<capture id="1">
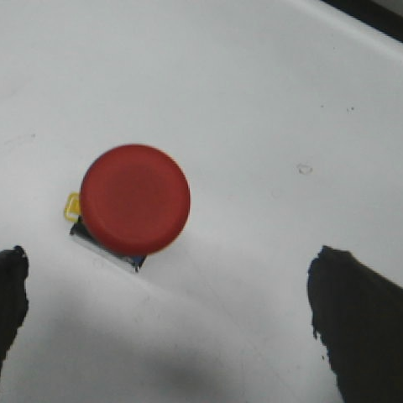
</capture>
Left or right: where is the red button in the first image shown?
Left.

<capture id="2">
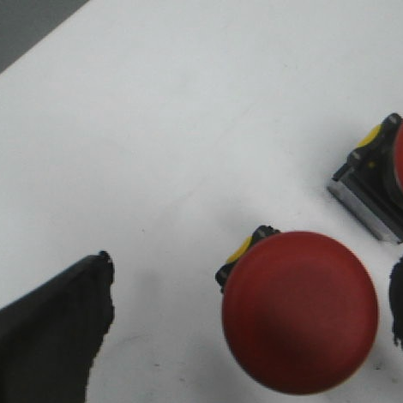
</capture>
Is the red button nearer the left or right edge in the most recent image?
Right.

